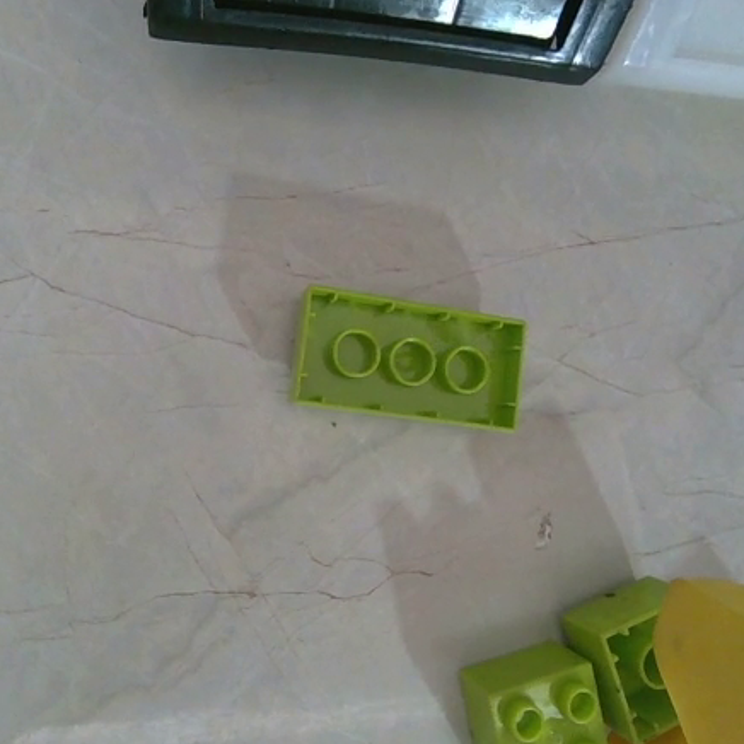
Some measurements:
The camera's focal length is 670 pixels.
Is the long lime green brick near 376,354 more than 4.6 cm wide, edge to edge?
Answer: No.
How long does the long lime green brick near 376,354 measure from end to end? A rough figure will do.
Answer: 6 cm.
